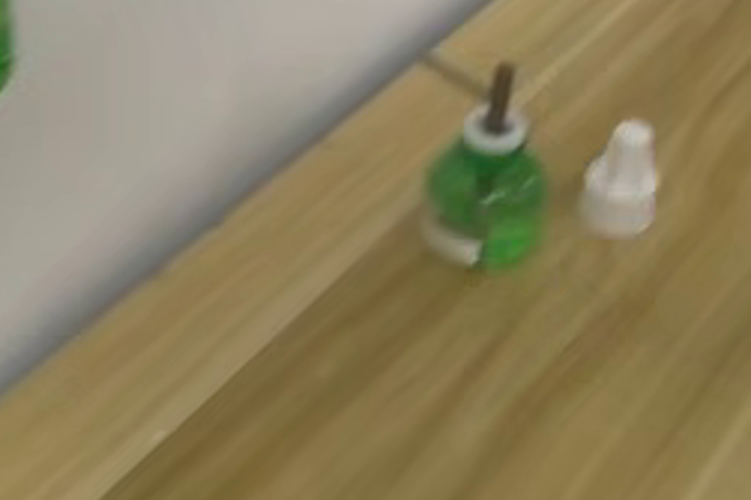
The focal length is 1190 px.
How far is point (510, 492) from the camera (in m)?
0.347
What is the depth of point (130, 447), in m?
0.367
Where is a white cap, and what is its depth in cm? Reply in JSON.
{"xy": [620, 184], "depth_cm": 42.2}
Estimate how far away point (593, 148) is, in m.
0.459
